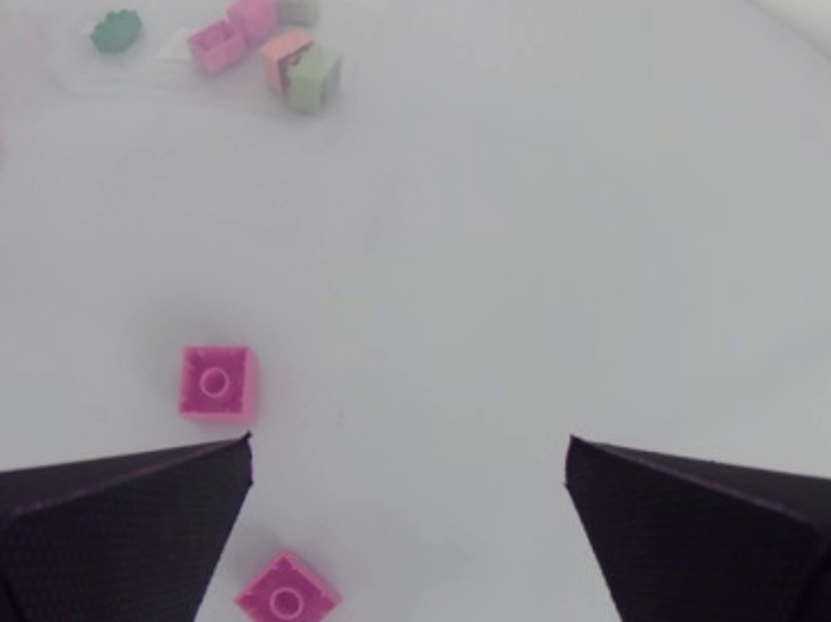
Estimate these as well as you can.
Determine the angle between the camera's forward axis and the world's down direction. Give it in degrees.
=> About 24 degrees
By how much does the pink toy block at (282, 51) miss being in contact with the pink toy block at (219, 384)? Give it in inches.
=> About 6.8 inches
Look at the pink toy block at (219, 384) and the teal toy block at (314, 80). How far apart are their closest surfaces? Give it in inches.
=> About 6.4 inches
